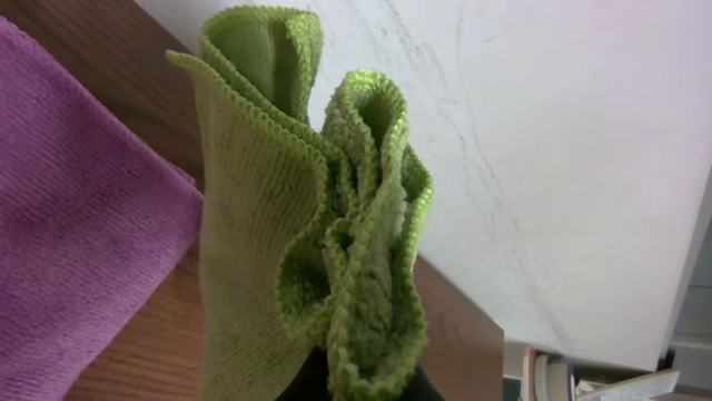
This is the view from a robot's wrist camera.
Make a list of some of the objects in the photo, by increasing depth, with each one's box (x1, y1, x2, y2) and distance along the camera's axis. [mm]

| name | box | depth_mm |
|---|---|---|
| book | [534, 354, 550, 401] | 1239 |
| book | [521, 346, 537, 401] | 1256 |

